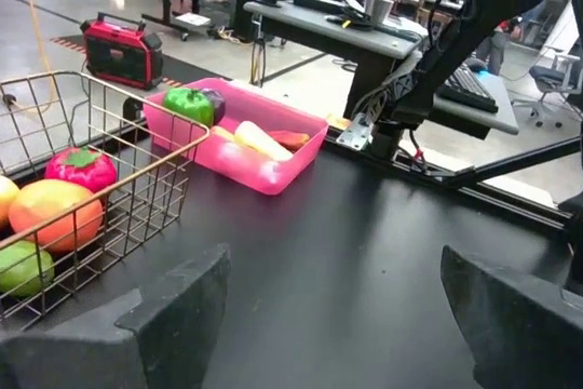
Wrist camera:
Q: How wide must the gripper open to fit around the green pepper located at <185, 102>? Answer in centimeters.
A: roughly 7.3 centimeters
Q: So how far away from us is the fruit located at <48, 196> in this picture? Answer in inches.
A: Estimated at 12.9 inches.
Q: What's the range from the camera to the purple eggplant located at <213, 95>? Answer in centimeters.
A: 60.7 centimeters from the camera.
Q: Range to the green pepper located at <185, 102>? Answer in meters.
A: Estimated at 0.535 meters.
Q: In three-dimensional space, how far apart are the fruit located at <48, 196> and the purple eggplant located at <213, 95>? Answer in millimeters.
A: I get 341 millimeters.
